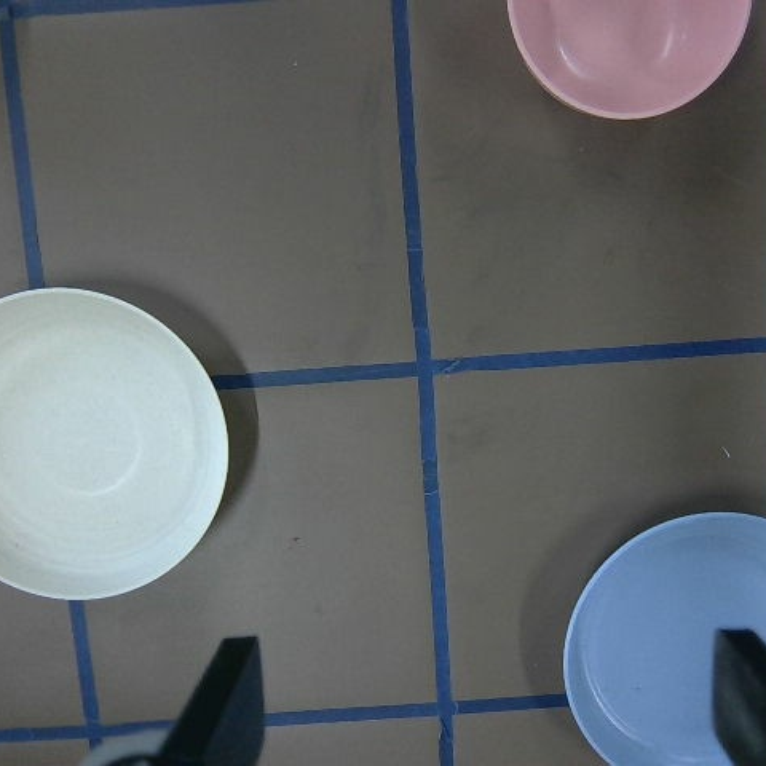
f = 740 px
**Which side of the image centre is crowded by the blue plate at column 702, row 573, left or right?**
right

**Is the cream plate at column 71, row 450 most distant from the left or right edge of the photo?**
right

